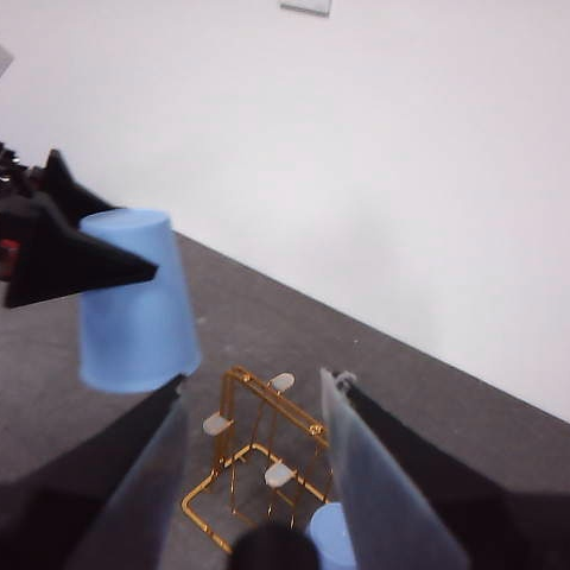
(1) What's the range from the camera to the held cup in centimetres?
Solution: That's 34.7 centimetres.
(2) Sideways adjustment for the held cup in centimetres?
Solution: Approximately 8.7 centimetres to the left.
